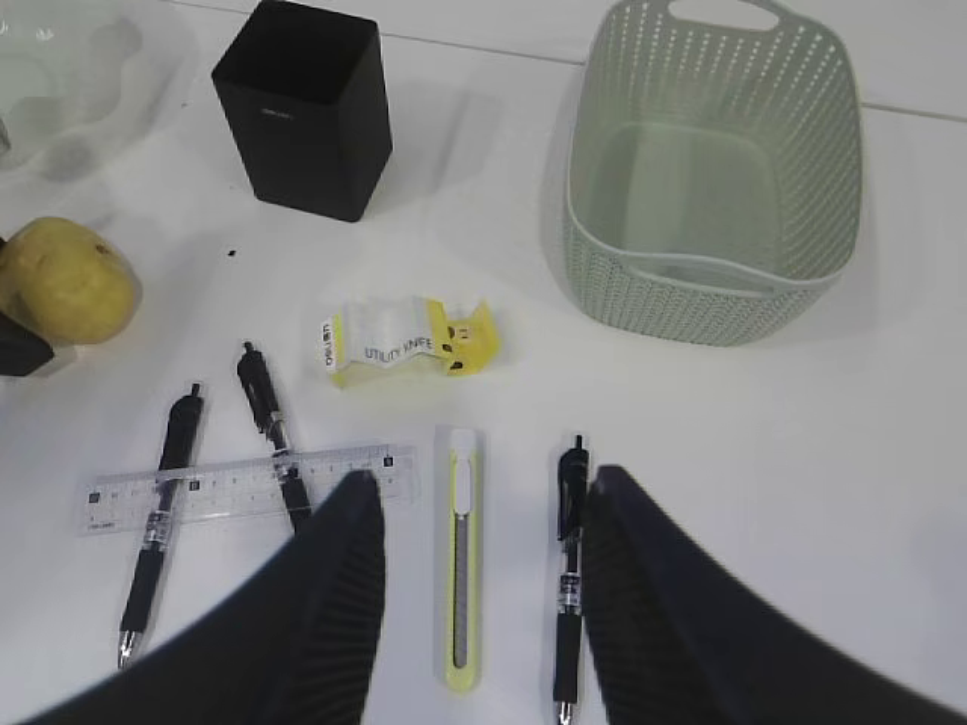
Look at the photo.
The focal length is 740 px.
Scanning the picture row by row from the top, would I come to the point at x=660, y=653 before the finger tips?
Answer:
no
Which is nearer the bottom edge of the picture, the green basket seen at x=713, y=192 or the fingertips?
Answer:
the fingertips
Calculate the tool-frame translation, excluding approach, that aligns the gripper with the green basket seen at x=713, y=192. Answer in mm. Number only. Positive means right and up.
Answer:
167, -48
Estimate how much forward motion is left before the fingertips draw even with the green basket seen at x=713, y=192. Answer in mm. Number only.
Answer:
394
